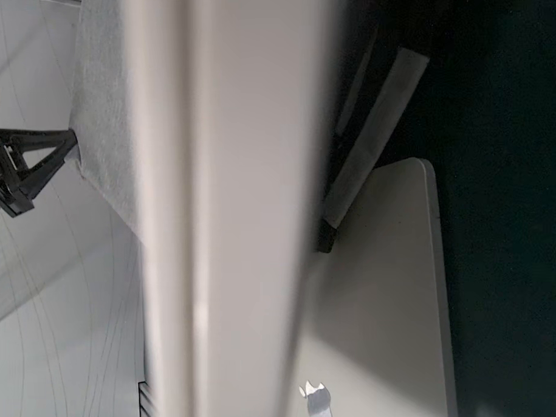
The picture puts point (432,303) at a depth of 10 in.
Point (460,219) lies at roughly 9 in from the camera.
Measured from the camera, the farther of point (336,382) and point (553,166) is point (336,382).
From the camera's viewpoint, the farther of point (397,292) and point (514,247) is point (397,292).
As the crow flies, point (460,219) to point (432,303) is 2 in.
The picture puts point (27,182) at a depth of 14 in.
